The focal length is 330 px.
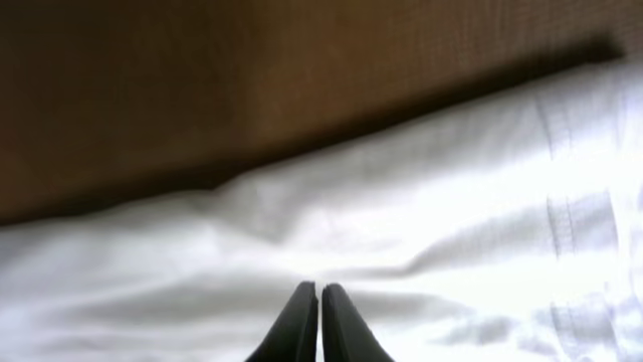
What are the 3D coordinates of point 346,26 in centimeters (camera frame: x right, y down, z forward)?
(1.1, -6.2, 13.1)

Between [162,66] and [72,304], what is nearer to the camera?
[162,66]

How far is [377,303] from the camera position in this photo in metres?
0.175

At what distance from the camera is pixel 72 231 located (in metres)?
0.199

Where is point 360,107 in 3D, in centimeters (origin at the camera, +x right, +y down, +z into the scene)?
(1.8, -3.1, 14.1)

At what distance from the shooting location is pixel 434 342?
0.176 m

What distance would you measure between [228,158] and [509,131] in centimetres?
12.7

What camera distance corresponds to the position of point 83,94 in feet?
0.552

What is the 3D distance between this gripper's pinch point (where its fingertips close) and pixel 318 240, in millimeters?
71

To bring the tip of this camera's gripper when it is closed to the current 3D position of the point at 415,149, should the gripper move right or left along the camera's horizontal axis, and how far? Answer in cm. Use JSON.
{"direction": "right", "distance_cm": 4.3}

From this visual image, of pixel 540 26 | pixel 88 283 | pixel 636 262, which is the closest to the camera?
pixel 540 26

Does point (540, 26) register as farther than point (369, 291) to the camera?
No

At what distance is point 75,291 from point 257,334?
127 mm

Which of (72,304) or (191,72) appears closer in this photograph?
(191,72)

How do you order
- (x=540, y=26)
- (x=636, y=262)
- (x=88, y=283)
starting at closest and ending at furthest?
(x=540, y=26) < (x=636, y=262) < (x=88, y=283)

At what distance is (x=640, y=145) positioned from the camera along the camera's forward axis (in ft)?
0.407

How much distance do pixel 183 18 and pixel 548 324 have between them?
0.224m

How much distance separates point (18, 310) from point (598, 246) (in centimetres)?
35.1

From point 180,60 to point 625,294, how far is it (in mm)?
228

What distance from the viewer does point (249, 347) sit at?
203 millimetres

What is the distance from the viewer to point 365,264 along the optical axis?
0.167m

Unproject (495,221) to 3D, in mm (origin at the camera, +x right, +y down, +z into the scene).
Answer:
(80, 19, 146)

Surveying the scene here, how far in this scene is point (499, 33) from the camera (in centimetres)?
12.1

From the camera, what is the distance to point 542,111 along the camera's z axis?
0.416 ft

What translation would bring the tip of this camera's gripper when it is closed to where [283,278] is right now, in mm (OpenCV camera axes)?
(-19, 19, 86)

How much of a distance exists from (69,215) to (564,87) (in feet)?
0.875

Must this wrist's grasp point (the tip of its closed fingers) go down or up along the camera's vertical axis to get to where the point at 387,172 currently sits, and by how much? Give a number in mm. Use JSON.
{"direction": "up", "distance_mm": 38}
